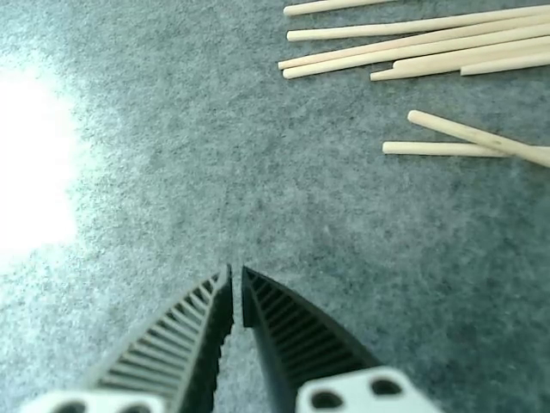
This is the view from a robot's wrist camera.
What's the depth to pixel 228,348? 16.7 cm
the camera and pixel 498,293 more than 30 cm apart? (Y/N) N
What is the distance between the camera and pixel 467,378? 13.9 cm
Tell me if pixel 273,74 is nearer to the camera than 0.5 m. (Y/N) Y
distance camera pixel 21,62 31.0 cm
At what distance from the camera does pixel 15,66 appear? 31.1 cm
